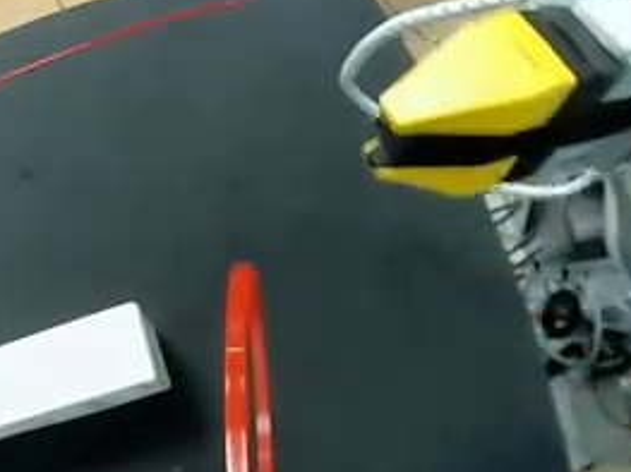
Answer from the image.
**Question:** What is the distance between the camera and the spot at (46, 140) in inches? A rough figure will do. Tell me briefly.
**Answer:** 21 inches.

**Question:** What is the distance between the camera and the spot at (502, 202) in inches? A rough figure will do. Tell me briefly.
**Answer:** 51 inches.

**Question:** What is the distance between the camera and the spot at (317, 466) in inches? A rough figure will do. Tell me briefly.
**Answer:** 18 inches.

**Question:** What is the distance between the camera and the spot at (620, 109) in inches? A rough figure will do. Tell me briefly.
**Answer:** 5 inches.

**Question:** What is the distance between the camera and the spot at (349, 283) in inches? A rough figure will do. Tell me briefly.
**Answer:** 20 inches.

**Question:** What is the distance between the camera and the spot at (368, 190) in inches? A rough figure will do. Tell me briefly.
**Answer:** 22 inches.

